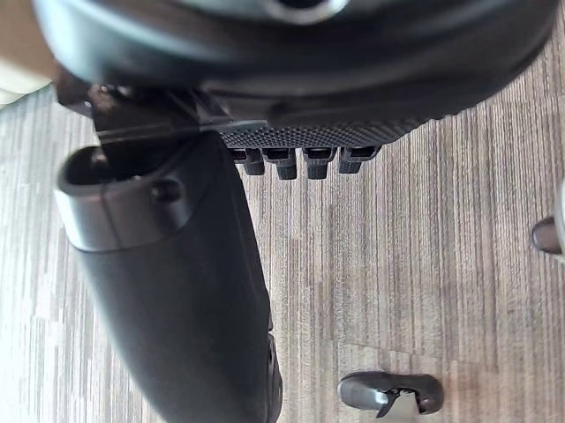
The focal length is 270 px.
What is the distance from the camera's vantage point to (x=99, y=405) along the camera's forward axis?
32.21 inches

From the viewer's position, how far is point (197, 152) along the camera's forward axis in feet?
0.14

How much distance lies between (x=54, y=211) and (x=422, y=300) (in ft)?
4.21

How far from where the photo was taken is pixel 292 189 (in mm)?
630

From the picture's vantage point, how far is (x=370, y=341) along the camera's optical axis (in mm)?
538

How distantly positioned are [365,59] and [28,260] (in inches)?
59.44

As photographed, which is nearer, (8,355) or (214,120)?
(214,120)

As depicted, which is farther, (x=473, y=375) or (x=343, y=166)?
(x=473, y=375)

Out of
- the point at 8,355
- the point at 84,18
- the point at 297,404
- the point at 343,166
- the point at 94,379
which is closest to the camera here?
the point at 84,18

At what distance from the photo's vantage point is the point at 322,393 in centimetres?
56.5

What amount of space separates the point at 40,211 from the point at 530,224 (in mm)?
1550

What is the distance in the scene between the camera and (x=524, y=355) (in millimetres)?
444

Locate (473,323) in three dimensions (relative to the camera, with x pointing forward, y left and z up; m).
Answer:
(0.476, -0.330, -0.194)

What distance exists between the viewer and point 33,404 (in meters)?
0.98

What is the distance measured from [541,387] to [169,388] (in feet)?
2.08

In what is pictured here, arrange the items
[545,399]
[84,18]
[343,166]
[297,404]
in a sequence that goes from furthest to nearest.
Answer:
[297,404] → [545,399] → [343,166] → [84,18]

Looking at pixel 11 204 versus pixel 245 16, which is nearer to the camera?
pixel 245 16

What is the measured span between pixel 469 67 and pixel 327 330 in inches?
23.57

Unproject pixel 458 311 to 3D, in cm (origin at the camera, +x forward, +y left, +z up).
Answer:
(48.6, -30.9, -17.5)

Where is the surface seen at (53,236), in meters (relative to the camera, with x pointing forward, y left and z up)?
(1.008, 0.902, -0.079)

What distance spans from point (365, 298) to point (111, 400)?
0.83 metres

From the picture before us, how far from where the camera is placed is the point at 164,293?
1.83 inches

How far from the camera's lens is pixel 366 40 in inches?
1.45
